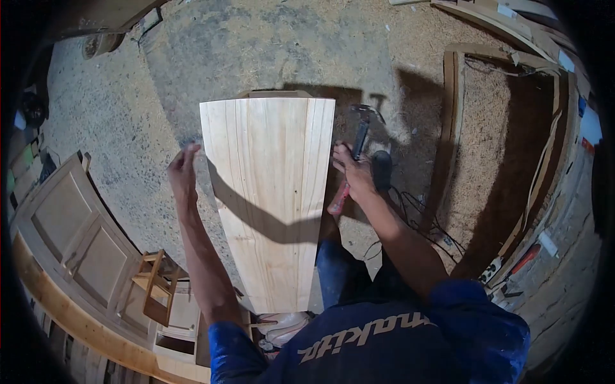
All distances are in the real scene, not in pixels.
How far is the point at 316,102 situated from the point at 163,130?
0.85 meters

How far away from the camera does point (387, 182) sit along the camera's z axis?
1.00 m

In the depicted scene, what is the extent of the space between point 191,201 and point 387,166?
0.90 meters

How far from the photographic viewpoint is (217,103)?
1.199ft

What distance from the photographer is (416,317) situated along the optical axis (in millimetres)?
217

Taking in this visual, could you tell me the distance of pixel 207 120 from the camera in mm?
381

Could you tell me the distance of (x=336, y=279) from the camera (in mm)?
595

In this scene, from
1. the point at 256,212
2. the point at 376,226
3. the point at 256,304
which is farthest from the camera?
the point at 256,304

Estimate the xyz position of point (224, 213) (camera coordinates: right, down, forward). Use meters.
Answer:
(-0.238, 0.071, 0.528)

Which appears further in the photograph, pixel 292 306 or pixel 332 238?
pixel 292 306

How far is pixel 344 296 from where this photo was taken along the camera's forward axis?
54.9cm

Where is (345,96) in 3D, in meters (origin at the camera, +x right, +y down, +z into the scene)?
(0.171, -0.411, 0.796)

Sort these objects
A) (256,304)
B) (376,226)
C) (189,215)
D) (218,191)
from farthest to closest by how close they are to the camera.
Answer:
(256,304), (218,191), (376,226), (189,215)

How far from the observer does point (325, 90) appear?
2.580 ft

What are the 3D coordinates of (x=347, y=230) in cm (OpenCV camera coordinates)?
(27.2, 28.2, 129.8)

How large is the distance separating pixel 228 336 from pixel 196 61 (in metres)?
0.95

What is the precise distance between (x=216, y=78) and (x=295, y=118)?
0.56m

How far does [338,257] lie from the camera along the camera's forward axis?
0.66 meters

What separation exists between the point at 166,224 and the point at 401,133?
157.2cm

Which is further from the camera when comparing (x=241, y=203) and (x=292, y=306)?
(x=292, y=306)

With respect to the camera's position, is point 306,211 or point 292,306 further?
point 292,306

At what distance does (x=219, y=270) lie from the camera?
0.35 metres

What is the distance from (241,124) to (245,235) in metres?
0.34
